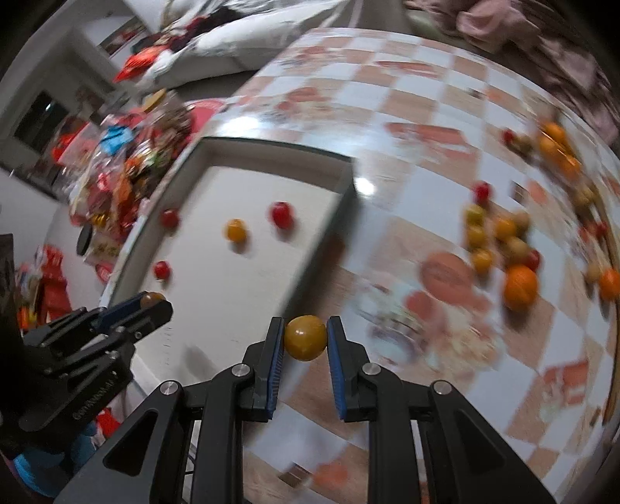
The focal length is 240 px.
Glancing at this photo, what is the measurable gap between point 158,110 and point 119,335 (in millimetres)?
774

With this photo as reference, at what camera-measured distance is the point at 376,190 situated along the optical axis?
20.9 centimetres

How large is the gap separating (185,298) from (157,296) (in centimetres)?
7.0

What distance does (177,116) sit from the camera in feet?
1.995

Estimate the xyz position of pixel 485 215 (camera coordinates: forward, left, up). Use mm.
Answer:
(172, -170, 46)

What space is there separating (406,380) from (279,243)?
0.162m

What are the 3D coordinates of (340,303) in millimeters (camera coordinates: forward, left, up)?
(191, -29, -32)

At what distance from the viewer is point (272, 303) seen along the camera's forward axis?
0.663 ft

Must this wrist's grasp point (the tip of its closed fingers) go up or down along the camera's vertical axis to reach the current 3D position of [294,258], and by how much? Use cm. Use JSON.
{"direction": "up", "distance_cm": 4.2}

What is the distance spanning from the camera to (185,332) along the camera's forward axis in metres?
0.215

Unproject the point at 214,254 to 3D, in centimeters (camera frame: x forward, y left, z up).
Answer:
(23.3, 9.2, 1.0)

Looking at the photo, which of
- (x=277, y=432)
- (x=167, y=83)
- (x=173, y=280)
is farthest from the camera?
(x=167, y=83)

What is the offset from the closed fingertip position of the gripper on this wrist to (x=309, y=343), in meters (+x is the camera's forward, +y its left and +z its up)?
(-0.021, -0.001, -0.001)

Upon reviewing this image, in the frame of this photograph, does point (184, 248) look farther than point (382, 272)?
Yes

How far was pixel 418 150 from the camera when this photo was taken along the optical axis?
0.684 ft

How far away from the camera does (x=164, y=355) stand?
0.704ft

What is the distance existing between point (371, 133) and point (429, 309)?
0.633 ft

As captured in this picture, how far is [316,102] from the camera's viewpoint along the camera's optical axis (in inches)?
10.52

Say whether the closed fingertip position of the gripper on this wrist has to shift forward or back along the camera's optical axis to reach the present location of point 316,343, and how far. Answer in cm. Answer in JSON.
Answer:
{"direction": "back", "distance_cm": 2.0}

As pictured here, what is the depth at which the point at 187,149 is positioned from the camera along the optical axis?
31.9 centimetres

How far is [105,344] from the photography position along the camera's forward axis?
98mm

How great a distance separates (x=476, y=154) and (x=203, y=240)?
12.43 inches

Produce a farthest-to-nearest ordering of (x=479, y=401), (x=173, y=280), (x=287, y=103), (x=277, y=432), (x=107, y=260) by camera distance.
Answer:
(x=107, y=260) → (x=287, y=103) → (x=173, y=280) → (x=277, y=432) → (x=479, y=401)

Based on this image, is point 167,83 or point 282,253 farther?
point 167,83

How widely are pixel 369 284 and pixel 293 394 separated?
0.113 metres

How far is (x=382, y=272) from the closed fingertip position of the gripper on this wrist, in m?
0.092

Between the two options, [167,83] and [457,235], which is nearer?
[457,235]
